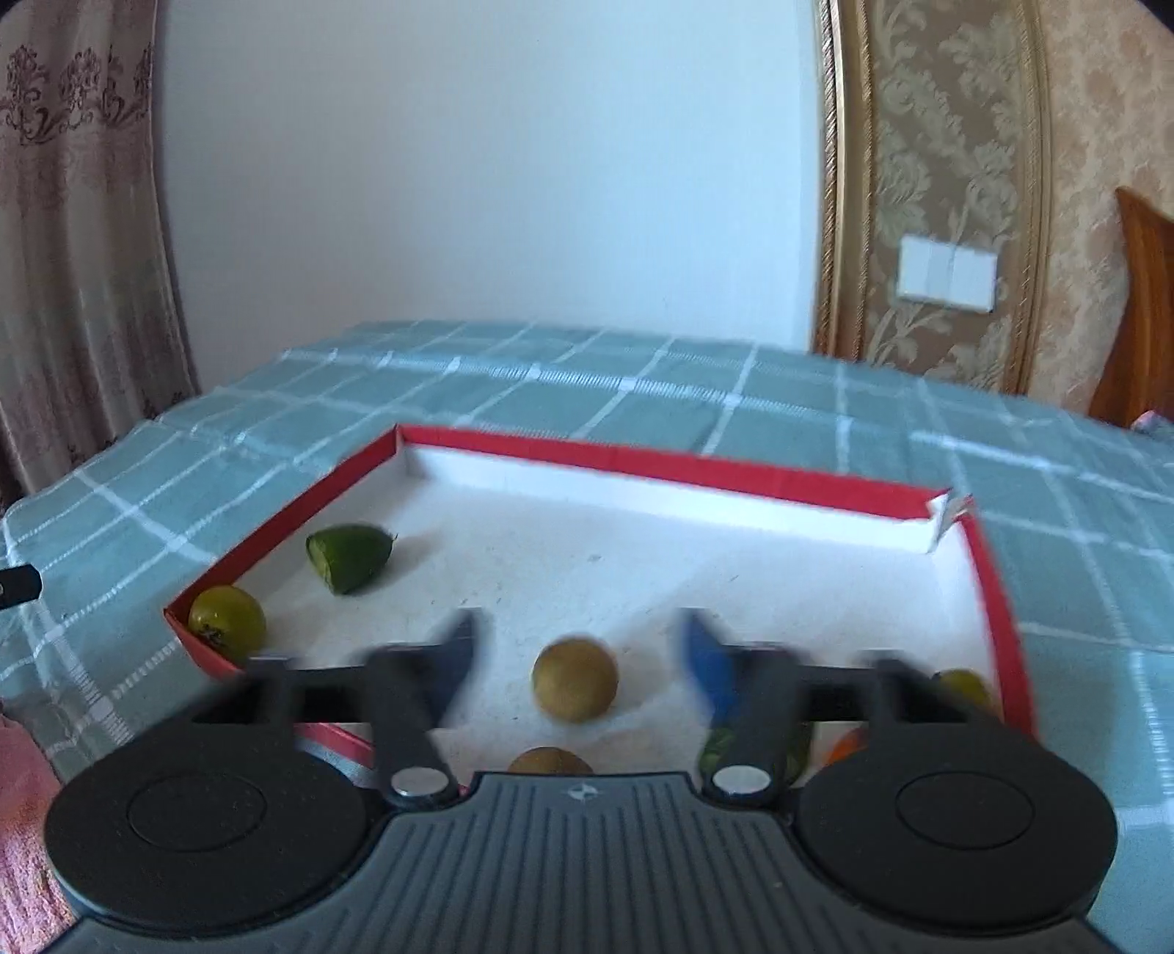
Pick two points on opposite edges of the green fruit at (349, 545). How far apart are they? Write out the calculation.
True size ~ 2.8 cm
Edge pixels: (337, 525), (370, 580)
Size in pixels = sqrt((370 - 337)**2 + (580 - 525)**2) = 64 px
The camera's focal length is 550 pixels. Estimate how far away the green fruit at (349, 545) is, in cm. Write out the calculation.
Distance = focal length * true size / size in pixels = 550 * 2.8 / 64 = 24.1 cm
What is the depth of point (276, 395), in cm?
48.9
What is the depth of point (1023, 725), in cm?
12.1
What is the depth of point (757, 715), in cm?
7.0
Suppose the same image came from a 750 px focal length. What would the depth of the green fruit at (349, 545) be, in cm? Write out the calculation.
Distance = focal length * true size / size in pixels = 750 * 2.8 / 64 = 32.8 cm
